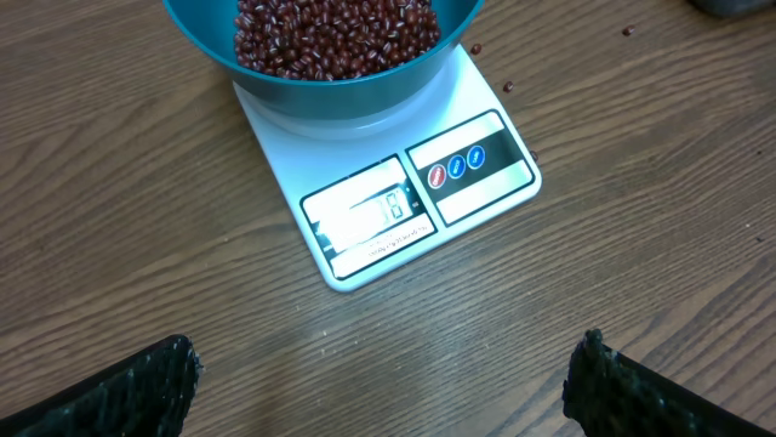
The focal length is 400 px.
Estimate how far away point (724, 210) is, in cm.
26.3
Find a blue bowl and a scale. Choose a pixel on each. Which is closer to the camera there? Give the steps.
Blue bowl: at (343, 98), depth ≈ 18.6 cm
Scale: at (397, 176), depth ≈ 24.5 cm
Compare the depths: 18.6 < 24.5
Answer: blue bowl
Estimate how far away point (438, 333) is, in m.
0.24
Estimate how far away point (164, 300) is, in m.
0.24
